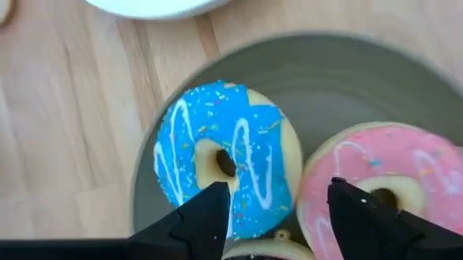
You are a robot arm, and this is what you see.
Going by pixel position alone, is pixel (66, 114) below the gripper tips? No.
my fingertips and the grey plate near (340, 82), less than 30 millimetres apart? No.
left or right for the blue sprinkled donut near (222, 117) Left.
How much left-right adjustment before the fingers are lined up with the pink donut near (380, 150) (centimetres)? About 4.4 centimetres right, I think.
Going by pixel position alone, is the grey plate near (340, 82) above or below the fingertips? In the image, the grey plate near (340, 82) is above the fingertips.
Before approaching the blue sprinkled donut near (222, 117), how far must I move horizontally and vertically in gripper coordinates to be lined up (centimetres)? It's 2.5 centimetres left and 2.5 centimetres up in the gripper's frame.
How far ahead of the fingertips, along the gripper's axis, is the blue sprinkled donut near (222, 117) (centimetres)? 2.0 centimetres from the fingertips.
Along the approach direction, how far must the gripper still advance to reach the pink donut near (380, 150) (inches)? Around 0.2 inches forward.
